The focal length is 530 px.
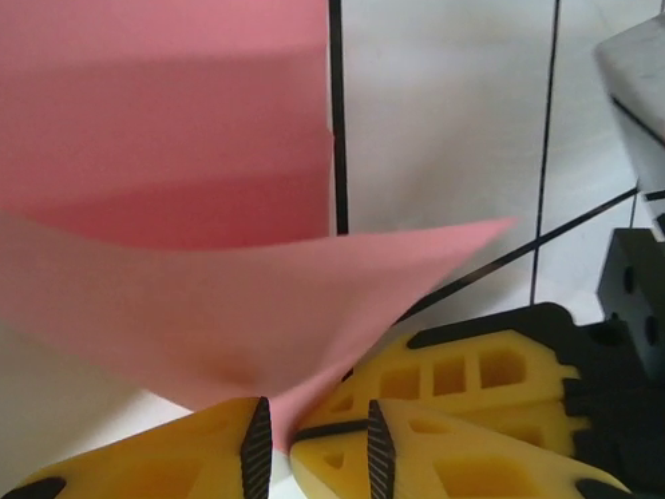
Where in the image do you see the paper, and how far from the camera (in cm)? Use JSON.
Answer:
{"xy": [154, 107], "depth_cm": 8.8}

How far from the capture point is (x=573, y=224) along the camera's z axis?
220mm

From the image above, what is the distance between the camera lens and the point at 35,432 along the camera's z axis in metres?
0.087

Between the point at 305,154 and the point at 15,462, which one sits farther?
the point at 305,154

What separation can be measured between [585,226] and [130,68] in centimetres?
20.4

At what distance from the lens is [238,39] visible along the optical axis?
3.77 inches

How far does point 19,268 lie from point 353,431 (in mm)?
79

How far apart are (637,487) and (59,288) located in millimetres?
97

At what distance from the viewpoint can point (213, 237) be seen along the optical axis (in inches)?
4.04

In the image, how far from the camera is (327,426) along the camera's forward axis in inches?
4.98

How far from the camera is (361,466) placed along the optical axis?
11.5 cm

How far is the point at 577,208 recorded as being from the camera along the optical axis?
0.717 ft

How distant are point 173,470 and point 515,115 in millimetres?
146

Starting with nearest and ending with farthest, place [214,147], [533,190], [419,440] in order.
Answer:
[419,440]
[214,147]
[533,190]

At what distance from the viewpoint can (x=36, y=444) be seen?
0.088 meters

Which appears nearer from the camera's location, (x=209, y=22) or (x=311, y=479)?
(x=209, y=22)

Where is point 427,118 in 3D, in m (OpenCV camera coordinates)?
(0.025, -0.035, 0.139)

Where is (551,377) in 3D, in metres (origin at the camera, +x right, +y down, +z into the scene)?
(0.045, 0.026, 0.111)
